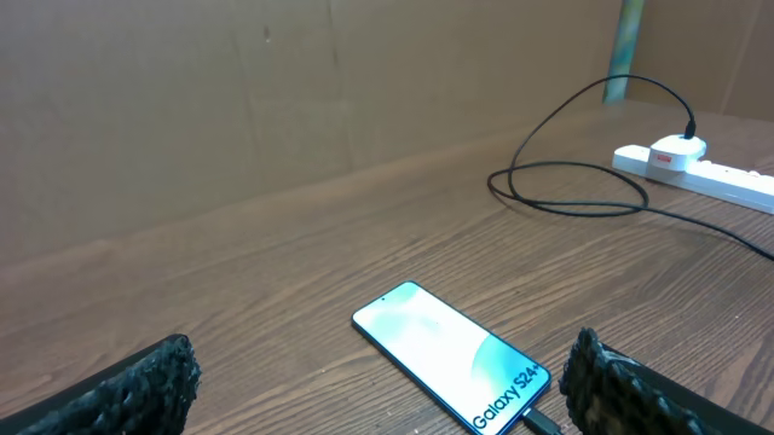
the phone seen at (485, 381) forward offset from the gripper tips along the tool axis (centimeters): 13
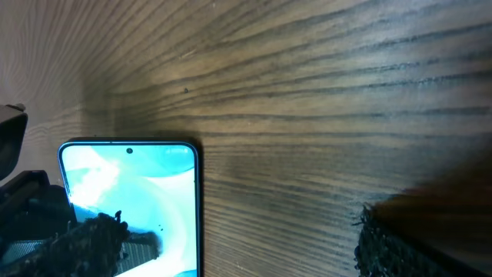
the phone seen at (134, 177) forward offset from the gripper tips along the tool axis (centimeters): 5
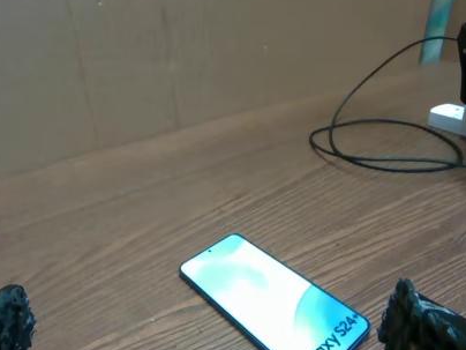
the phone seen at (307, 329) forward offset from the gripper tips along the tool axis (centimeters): 13
